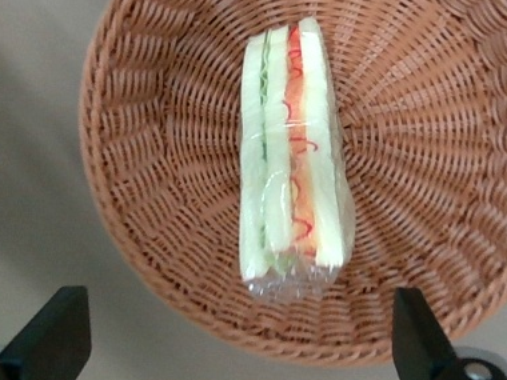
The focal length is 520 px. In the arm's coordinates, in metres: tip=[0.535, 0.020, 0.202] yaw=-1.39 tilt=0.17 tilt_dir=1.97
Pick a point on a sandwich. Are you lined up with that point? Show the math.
Sandwich: at (291, 156)
Spot straight below the gripper: (289, 197)
Gap right in the picture ≈ -0.001 m
Gap up in the picture ≈ 0.016 m
Picture right, in the arm's axes = (cos(yaw), sin(yaw)) = (cos(-1.39), sin(-1.39)) = (0.180, -0.984)
Picture up, in the arm's axes = (-sin(yaw), cos(yaw)) = (0.984, 0.180)
Move = gap right * picture right + gap up * picture up = -0.001 * (0.180, -0.984) + 0.016 * (0.984, 0.180) = (0.016, 0.004) m
New position = tip + move = (0.535, 0.020) + (0.016, 0.004) = (0.551, 0.024) m
Distance to move = sqrt(0.016^2 + 0.004^2) = 0.016 m
Lined up (within 0.02 m)? 0.016 < 0.02, so yes
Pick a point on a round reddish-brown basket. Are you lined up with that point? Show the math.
Round reddish-brown basket: at (480, 4)
Spot straight below the gripper: (289, 197)
Gap right in the picture ≈ 0.100 m
Gap up in the picture ≈ 0.095 m
Picture right, in the arm's axes = (cos(yaw), sin(yaw)) = (cos(-1.39), sin(-1.39)) = (0.180, -0.984)
Picture up, in the arm's axes = (-sin(yaw), cos(yaw)) = (0.984, 0.180)
Move = gap right * picture right + gap up * picture up = 0.100 * (0.180, -0.984) + 0.095 * (0.984, 0.180) = (0.111, -0.081) m
New position = tip + move = (0.535, 0.020) + (0.111, -0.081) = (0.646, -0.061) m
Distance to move = sqrt(0.111^2 + (-0.081)^2) = 0.137 m
Lined up (within 0.02 m)? 0.137 >= 0.02, so no
